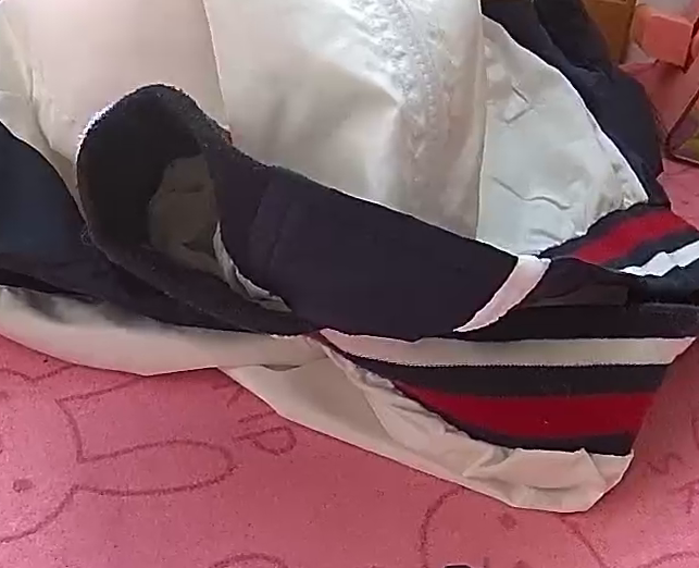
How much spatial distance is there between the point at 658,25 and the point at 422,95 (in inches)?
15.29

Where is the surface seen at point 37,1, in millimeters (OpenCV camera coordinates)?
(-111, -108, 275)

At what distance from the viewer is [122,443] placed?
0.809ft

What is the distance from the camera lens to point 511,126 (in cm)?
35.8

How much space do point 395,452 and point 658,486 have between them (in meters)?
0.10

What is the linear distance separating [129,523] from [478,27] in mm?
204

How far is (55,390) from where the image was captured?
26.0cm

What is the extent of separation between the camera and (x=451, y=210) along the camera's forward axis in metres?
0.25

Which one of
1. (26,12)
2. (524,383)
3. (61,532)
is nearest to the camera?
(61,532)

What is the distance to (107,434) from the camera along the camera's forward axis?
24.8 centimetres

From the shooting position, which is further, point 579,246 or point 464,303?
point 579,246

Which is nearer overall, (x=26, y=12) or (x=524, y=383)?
(x=524, y=383)

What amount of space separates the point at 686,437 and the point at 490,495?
0.10m

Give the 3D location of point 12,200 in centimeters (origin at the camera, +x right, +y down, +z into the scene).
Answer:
(-11.1, -3.0, 25.5)

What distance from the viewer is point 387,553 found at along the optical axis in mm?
228

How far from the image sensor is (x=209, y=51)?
235 mm

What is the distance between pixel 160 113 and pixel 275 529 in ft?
0.40

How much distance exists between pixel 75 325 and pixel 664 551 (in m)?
0.21

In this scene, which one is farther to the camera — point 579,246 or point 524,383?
point 579,246

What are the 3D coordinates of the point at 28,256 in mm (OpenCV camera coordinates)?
(-105, -11, 253)

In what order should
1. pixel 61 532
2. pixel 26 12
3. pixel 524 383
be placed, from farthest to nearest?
pixel 26 12
pixel 524 383
pixel 61 532

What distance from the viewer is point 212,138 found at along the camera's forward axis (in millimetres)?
197

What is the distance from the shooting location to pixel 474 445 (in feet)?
0.81
